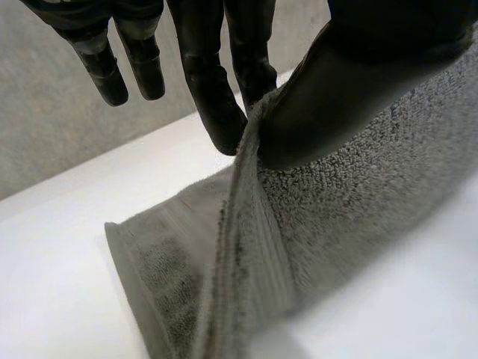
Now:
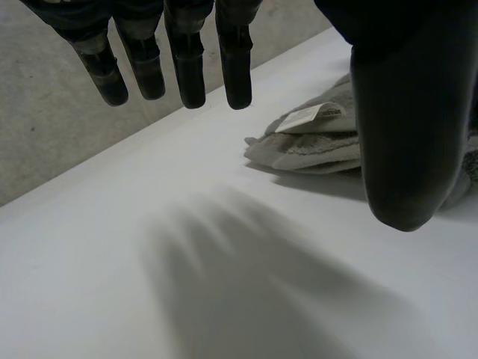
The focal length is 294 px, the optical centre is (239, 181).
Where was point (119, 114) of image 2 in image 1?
[170, 100]
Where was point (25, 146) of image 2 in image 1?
[89, 121]
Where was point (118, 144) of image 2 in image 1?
[167, 127]
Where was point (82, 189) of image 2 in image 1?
[146, 166]
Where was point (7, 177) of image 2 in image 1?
[72, 146]
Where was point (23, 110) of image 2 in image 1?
[93, 89]
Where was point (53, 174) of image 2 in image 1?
[109, 147]
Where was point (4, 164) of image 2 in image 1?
[71, 134]
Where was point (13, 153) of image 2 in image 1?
[80, 126]
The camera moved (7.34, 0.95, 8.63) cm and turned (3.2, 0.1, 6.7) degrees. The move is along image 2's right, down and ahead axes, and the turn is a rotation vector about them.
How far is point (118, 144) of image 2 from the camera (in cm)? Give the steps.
Same point in image 1: (167, 127)
Lens distortion: small
Without the rotation = (167, 127) rotated by (-3.2, -0.1, -6.7) degrees = (162, 152)
Disparity in x = 162 - 118 = 44 px
Pixels from centre = 162 - 239 = -77 px
Depth = (focal length * move right - pixels from centre * move ahead) / disparity = (294 * 7.34 - (-77) * 8.63) / 44 = (2157.96 - (-664.51)) / 44 = 2822.47 / 44 = 64.1 cm
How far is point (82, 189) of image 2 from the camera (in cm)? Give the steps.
Same point in image 1: (146, 166)
Lens distortion: small
Without the rotation = (146, 166) rotated by (-3.2, -0.1, -6.7) degrees = (145, 193)
Disparity in x = 145 - 82 = 63 px
Pixels from centre = 145 - 239 = -94 px
Depth = (focal length * move right - pixels from centre * move ahead) / disparity = (294 * 7.34 - (-94) * 8.63) / 63 = (2157.96 - (-811.22)) / 63 = 2969.18 / 63 = 47.1 cm
